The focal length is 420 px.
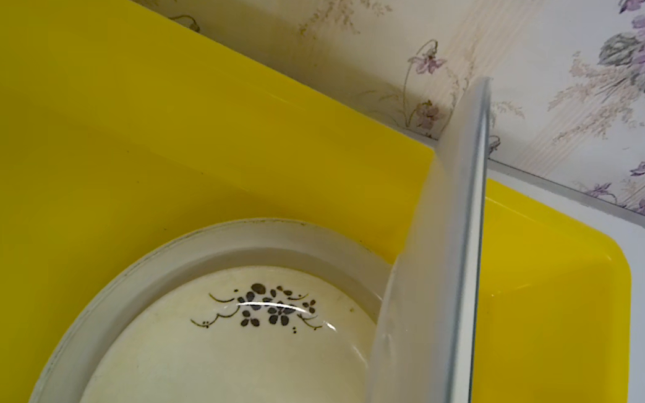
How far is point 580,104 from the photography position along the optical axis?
0.953 ft

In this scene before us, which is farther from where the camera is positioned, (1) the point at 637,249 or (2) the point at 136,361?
(1) the point at 637,249

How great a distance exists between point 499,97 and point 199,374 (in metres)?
0.260

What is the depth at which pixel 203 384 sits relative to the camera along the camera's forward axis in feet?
0.681

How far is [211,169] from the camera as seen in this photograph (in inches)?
9.55

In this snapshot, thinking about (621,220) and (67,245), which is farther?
(621,220)

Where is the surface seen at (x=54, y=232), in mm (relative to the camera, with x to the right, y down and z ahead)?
(-131, 16, 225)

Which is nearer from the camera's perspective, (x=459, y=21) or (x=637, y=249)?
(x=459, y=21)

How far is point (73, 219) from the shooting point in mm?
229

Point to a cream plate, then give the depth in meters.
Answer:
(209, 402), 0.206 meters

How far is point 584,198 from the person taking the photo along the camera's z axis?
13.72 inches

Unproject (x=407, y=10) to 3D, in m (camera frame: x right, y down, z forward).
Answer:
(0.055, -0.111, 0.263)

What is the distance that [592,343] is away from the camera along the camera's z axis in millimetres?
182

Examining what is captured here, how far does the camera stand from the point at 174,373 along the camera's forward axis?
0.204m

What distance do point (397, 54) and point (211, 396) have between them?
0.744 ft

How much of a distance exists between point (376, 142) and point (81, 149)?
0.160 m

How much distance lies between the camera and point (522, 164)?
1.138ft

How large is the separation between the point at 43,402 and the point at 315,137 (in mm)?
150
